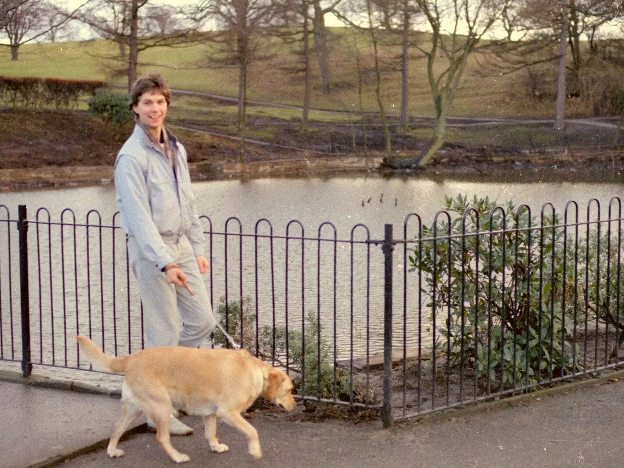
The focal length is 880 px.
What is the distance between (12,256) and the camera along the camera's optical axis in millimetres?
13849

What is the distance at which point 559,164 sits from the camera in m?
38.2

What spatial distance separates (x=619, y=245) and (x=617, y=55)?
41.4 meters

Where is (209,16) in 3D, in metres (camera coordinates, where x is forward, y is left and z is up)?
(34.77, 4.07, 8.64)

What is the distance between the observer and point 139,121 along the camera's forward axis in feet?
17.3

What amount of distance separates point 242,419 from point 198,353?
43cm

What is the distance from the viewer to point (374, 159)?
35253 millimetres

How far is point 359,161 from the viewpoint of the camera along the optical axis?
34.8m

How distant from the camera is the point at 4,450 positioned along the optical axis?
500cm

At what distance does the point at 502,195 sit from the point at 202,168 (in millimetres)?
10222

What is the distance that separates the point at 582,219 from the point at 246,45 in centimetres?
1748

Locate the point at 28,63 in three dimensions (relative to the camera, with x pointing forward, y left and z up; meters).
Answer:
(64.77, 20.86, 12.59)

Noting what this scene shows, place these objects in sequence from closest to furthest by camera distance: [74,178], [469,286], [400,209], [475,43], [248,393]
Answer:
[248,393] → [469,286] → [400,209] → [74,178] → [475,43]

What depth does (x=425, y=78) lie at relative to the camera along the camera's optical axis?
68.9m

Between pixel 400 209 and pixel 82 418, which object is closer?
pixel 82 418

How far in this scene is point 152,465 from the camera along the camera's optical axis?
15.9 ft

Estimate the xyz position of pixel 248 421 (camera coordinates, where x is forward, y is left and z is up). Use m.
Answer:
(5.59, 0.40, -1.20)

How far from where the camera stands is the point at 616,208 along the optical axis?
20.8 meters

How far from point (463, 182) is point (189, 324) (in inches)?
991

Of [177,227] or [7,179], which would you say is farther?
[7,179]

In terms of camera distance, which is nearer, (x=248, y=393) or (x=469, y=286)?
(x=248, y=393)

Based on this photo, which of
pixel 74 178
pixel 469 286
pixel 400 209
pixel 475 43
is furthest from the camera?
pixel 475 43

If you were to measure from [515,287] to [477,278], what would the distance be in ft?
0.93
